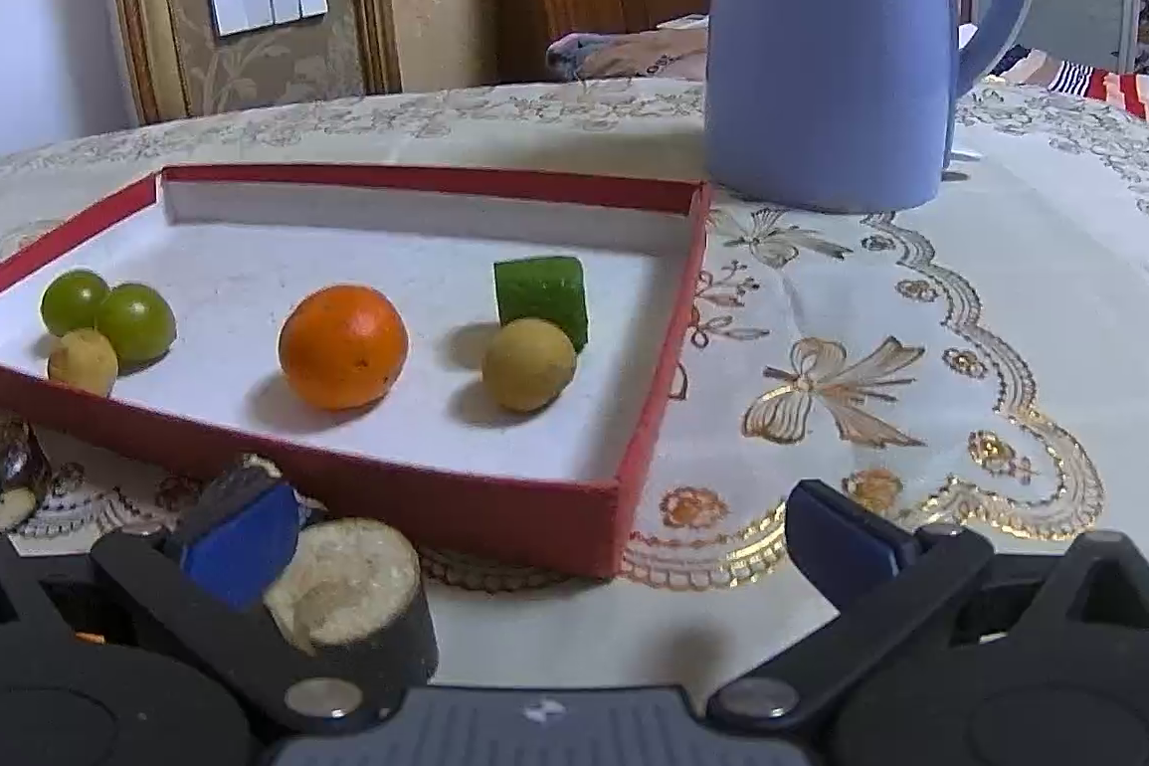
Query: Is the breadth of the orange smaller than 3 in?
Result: Yes.
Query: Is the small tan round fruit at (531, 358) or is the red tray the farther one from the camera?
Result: The red tray.
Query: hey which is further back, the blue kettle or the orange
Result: The blue kettle.
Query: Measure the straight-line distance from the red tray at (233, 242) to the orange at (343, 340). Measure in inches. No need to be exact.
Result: 7 in.
